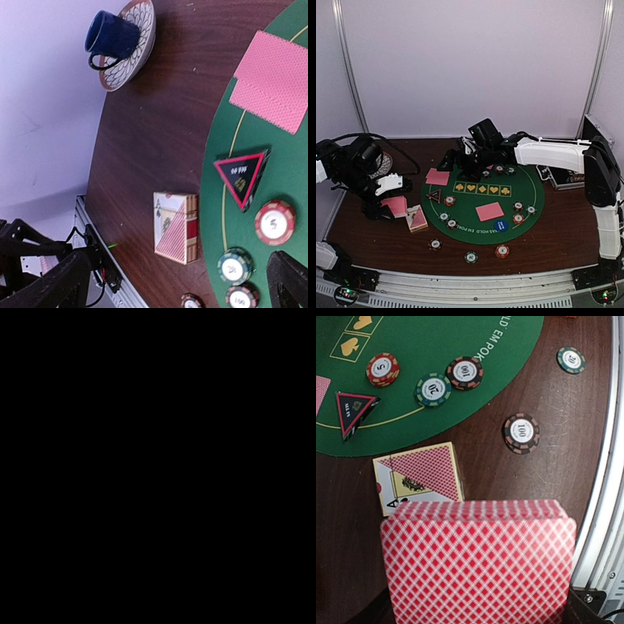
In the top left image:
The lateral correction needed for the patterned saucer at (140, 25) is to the left.
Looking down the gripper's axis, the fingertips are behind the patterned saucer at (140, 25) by 0.396 metres.
